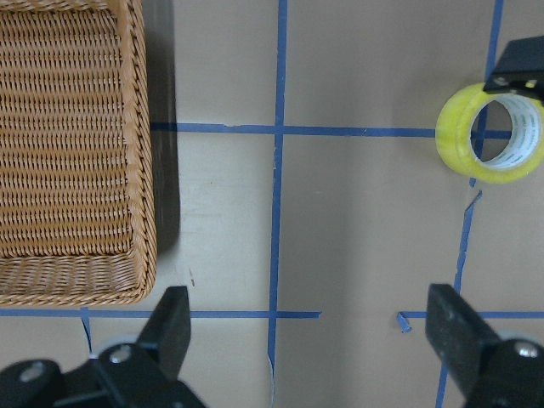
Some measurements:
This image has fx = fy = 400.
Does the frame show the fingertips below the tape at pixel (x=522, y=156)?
Yes.

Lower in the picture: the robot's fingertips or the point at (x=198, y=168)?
In the picture, the robot's fingertips appear lower than the point at (x=198, y=168).

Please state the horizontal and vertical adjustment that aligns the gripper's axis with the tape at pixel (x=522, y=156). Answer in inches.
The sideways and vertical offset from the gripper's axis to the tape at pixel (x=522, y=156) is 9.8 inches to the right and 1.2 inches up.

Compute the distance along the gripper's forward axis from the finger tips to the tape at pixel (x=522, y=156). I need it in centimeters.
Approximately 29.2 centimeters.

